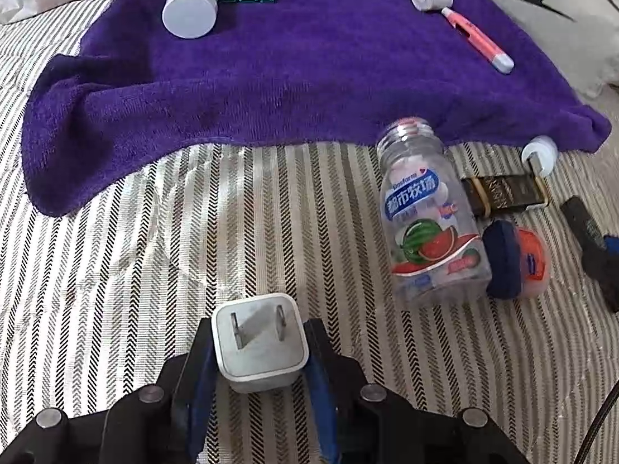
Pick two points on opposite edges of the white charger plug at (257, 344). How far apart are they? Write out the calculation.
True size ~ 2.8 cm
Opposite edges: (214, 353), (305, 335)
Apparent size = sqrt((305 - 214)**2 + (353 - 335)**2) = 93 px
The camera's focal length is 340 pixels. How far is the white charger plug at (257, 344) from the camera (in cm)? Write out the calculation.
Depth = focal length * true size / apparent size = 340 * 2.8 / 93 = 10.2 cm
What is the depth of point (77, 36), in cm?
22.2
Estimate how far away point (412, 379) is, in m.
0.117
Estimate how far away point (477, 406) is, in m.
0.110
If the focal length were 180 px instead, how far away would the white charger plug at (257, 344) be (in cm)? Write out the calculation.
Depth = focal length * true size / apparent size = 180 * 2.8 / 93 = 5.4 cm
